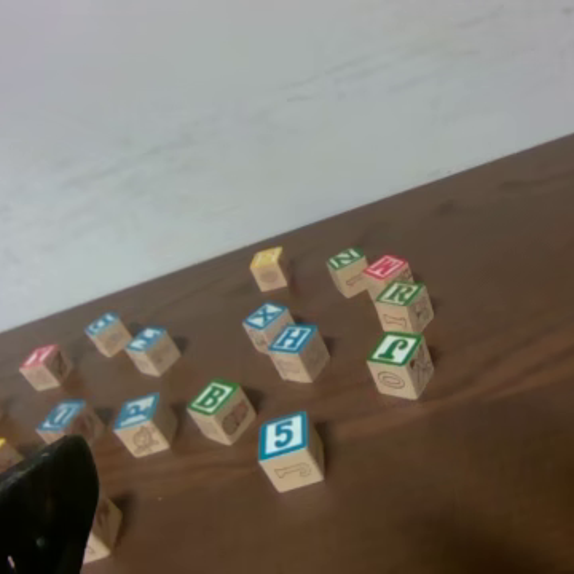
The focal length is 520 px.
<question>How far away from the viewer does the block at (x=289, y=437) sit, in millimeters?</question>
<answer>301</answer>
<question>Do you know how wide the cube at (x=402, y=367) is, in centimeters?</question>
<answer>4.3</answer>
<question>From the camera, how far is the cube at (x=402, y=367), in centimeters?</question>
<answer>32.1</answer>
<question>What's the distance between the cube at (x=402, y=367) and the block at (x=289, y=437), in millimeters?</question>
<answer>80</answer>
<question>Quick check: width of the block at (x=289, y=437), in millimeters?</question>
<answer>38</answer>
